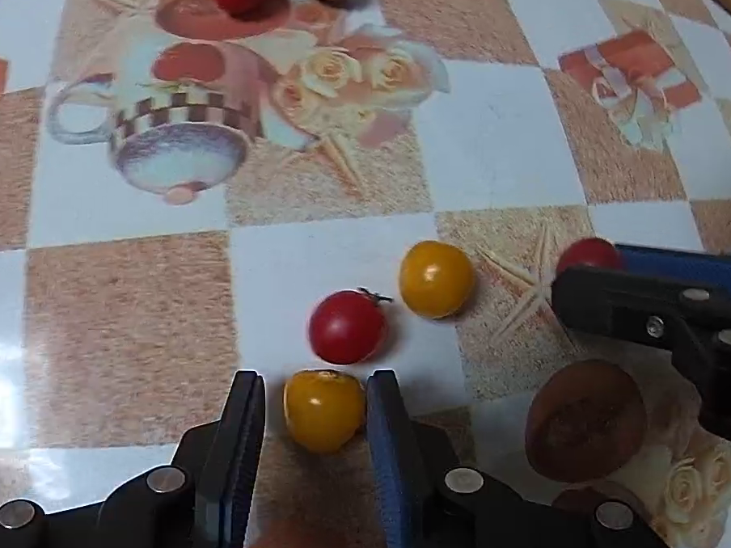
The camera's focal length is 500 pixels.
Does the red cherry tomato at 346,326 have a width larger than 3.7 centimetres? no
Check this for me: is the yellow tomato at 436,276 wider than 1 centimetre? yes
